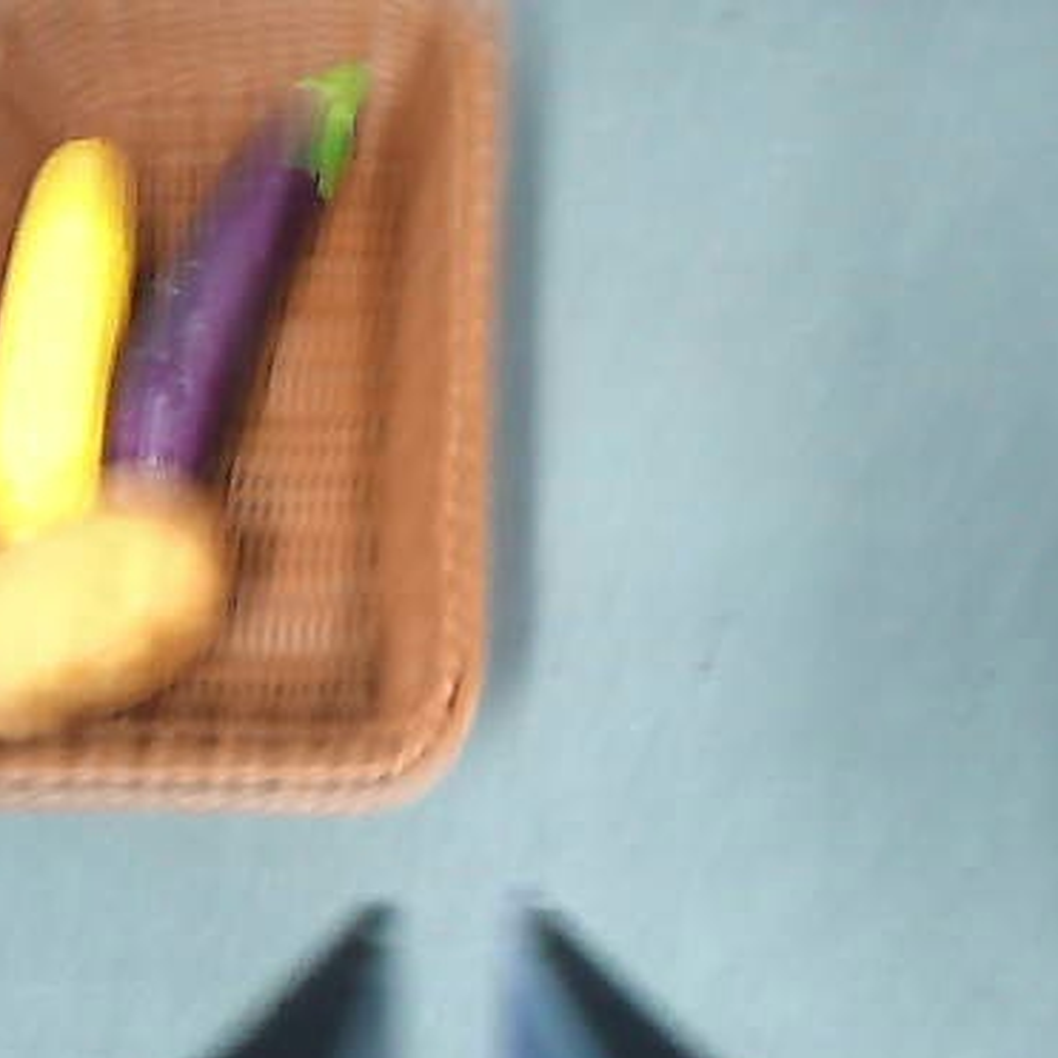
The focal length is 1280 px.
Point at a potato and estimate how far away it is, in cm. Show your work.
Location: (81, 625)
Edges: (44, 527), (126, 706)
Apparent span = sqrt((126 - 44)^2 + (706 - 527)^2) = 197 px
True span ≈ 6.0 cm
Depth = focal length * true span / apparent span = 1280 * 6.0 / 197 = 39.0 cm
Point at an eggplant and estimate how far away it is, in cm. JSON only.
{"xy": [223, 286], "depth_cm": 43.6}
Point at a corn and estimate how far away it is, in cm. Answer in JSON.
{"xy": [55, 340], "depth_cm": 42.8}
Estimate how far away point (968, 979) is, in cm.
42.5
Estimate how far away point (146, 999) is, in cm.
42.0
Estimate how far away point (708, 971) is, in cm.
42.5
